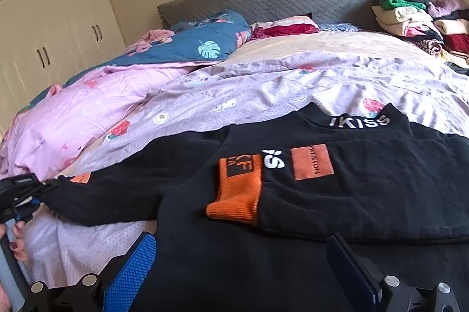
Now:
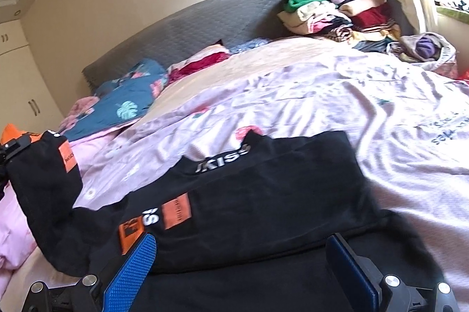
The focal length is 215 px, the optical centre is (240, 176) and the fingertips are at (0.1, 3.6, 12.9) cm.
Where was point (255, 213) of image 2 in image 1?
[413, 190]
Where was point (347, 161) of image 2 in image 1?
out of view
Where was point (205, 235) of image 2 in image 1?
[361, 200]
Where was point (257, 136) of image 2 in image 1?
[398, 112]
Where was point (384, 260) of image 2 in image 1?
out of view
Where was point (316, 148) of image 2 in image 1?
[453, 147]
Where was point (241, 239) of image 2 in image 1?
[406, 214]
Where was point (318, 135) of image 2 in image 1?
[451, 135]
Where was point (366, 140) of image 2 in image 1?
out of view
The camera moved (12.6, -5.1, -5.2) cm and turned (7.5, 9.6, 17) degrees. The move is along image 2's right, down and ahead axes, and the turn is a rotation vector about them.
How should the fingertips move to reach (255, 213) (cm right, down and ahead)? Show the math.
In image 1: (413, 190)
Lens distortion: too large to triangulate
Depth by eye ≈ 24.1 cm
Right of the camera = (x − centre x) × depth / focal length = (255 − 240) × 24.1 / 215 = 1.7 cm
Down from the camera = (y − centre y) × depth / focal length = (213 − 176) × 24.1 / 215 = 4.1 cm
From the fingertips = (right, down, depth) − fingertips = (1.7, 4.1, 24.1) − (0.1, 3.6, 12.9) = (1.6, 0.5, 11.2) cm
Between the fingers? no
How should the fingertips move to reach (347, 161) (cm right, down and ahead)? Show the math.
In image 1: out of view, so can't triangulate
Depth by eye ≈ 23.8 cm
Right of the camera ≈ 12.9 cm
Down from the camera ≈ -1.8 cm
From the fingertips = (right, down, depth) − fingertips = (12.9, -1.8, 23.8) − (0.1, 3.6, 12.9) = (12.8, -5.4, 10.9) cm
Between the fingers? no
